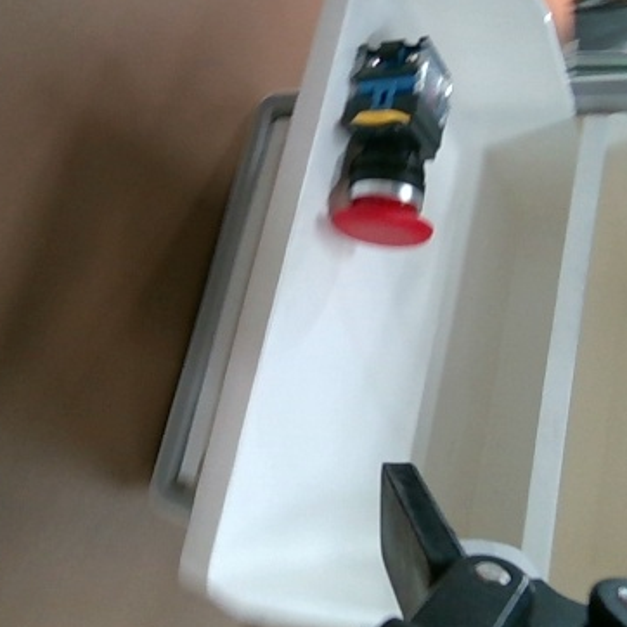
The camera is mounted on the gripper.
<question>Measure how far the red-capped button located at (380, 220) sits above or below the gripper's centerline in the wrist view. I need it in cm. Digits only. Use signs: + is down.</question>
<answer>-5.4</answer>
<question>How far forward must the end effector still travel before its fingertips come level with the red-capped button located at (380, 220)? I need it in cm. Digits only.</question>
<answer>12.8</answer>
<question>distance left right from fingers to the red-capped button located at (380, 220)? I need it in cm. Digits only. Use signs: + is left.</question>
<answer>-7.5</answer>
